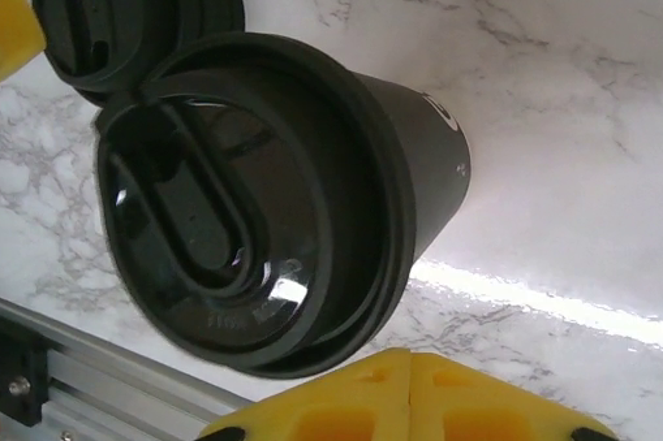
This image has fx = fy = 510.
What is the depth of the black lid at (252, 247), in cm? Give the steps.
Actual size ≈ 6.6 cm
Endpoints: (204, 68), (283, 357)
Size in the image = sqrt((283 - 204)^2 + (357 - 68)^2) = 300 px
Depth = focal length * actual size / size in the image = 510 * 6.6 / 300 = 11.2 cm
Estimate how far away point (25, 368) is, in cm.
35.5
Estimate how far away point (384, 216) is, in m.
0.119
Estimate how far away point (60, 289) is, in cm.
34.1
